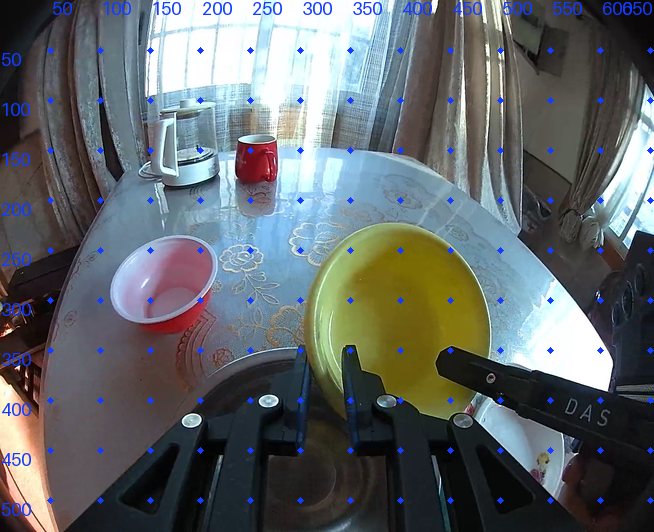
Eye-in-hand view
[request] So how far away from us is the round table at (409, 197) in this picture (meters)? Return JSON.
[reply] {"value_m": 0.534}
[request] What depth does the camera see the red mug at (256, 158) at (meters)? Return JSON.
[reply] {"value_m": 0.420}
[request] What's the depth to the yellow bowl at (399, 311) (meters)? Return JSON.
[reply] {"value_m": 0.161}
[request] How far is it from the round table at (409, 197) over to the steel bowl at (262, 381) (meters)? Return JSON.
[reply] {"value_m": 0.518}
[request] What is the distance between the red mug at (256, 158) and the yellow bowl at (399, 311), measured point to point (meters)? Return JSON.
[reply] {"value_m": 0.407}
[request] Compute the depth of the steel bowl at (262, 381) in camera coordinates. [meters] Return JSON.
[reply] {"value_m": 0.164}
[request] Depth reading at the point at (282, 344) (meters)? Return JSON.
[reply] {"value_m": 0.235}
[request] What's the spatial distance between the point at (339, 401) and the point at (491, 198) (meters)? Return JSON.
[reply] {"value_m": 1.426}
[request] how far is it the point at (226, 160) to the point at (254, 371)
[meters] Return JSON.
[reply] {"value_m": 0.577}
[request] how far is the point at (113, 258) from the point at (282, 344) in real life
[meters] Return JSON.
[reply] {"value_m": 0.291}
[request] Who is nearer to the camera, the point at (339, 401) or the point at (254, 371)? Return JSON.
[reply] {"value": "point at (339, 401)"}
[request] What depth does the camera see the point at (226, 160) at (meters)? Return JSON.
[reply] {"value_m": 0.548}
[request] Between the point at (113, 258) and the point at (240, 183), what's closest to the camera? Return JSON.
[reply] {"value": "point at (113, 258)"}
